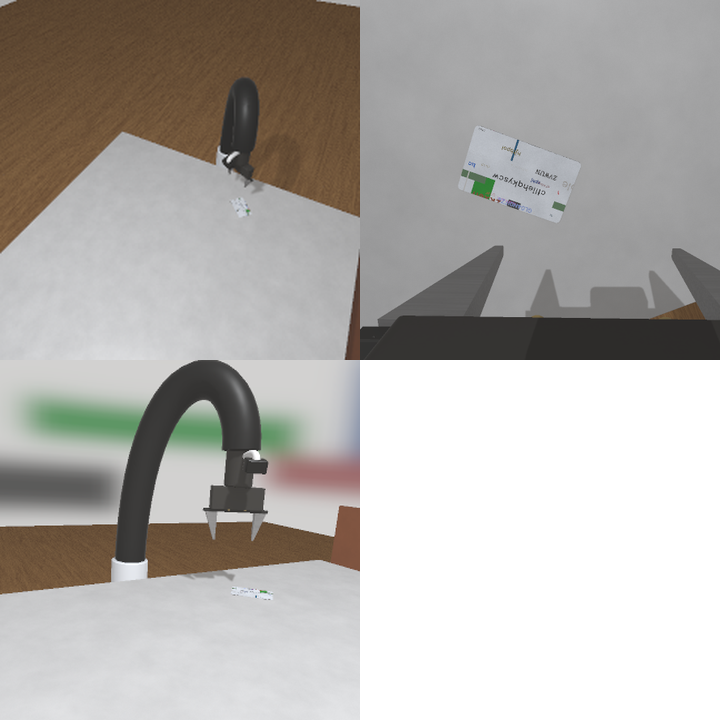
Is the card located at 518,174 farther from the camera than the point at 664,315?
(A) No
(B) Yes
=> (A) No
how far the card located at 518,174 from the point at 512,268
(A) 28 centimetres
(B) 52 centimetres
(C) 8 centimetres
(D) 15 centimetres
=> (C) 8 centimetres
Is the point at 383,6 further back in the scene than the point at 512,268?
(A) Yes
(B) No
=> (B) No
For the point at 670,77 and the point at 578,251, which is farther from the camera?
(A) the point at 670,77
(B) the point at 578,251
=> (B) the point at 578,251
